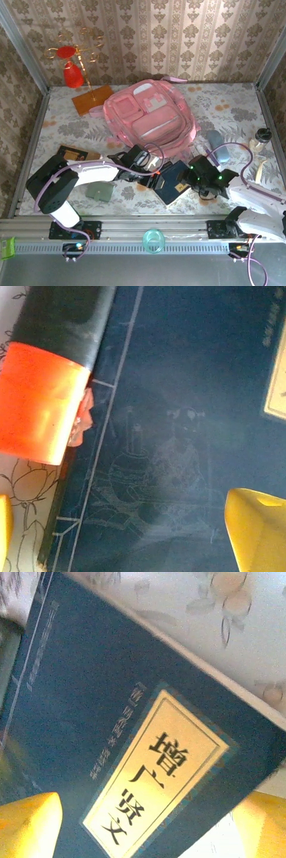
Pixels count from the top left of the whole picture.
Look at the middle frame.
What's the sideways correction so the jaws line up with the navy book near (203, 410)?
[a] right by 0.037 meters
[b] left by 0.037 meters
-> a
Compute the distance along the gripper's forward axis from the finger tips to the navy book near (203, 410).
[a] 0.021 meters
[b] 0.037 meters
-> b
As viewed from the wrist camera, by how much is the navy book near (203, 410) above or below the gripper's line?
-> Up by 0.017 meters.
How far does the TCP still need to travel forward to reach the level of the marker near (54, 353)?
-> 0.012 meters.
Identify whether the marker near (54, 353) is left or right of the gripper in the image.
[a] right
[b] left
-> b
